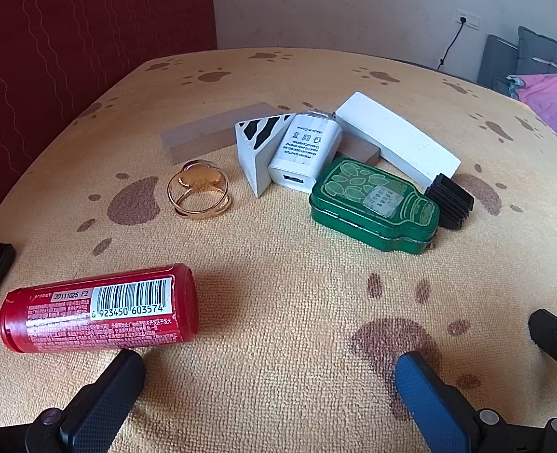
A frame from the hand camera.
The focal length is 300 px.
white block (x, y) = (396, 137)
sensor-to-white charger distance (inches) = 6.3
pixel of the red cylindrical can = (100, 308)
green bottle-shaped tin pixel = (374, 204)
